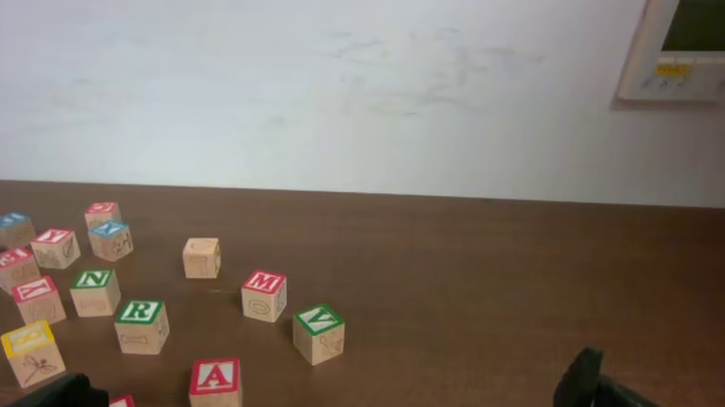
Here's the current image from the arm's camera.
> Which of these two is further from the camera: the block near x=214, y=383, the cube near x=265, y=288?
cube
